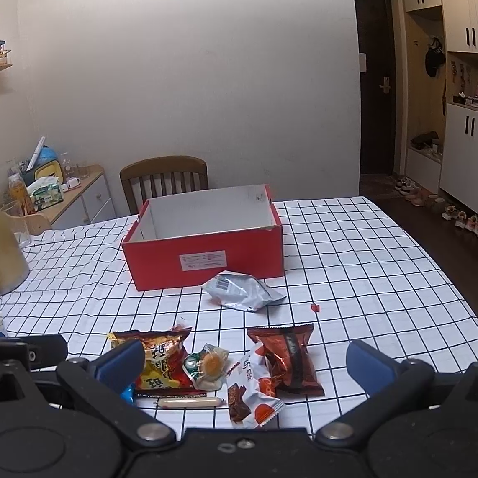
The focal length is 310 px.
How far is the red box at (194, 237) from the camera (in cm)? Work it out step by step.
Actual span ≈ 27.5 cm
Opposite edges: (122, 245), (281, 229)
Span in pixels = √((281 - 122)² + (245 - 229)²) = 160 px
Depth = focal length × actual span / span in pixels = 310 × 27.5 / 160 = 53.3 cm
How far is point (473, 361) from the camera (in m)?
0.353
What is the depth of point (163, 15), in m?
0.987
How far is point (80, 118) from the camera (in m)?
1.210
